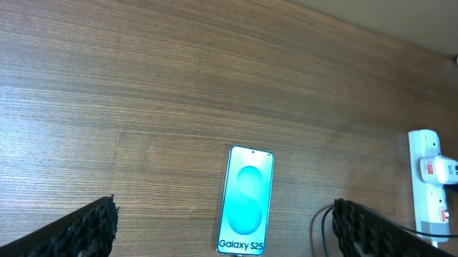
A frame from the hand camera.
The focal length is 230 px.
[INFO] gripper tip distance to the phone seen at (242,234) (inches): 9.7
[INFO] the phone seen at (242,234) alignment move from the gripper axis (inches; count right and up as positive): (0.7, -7.7)
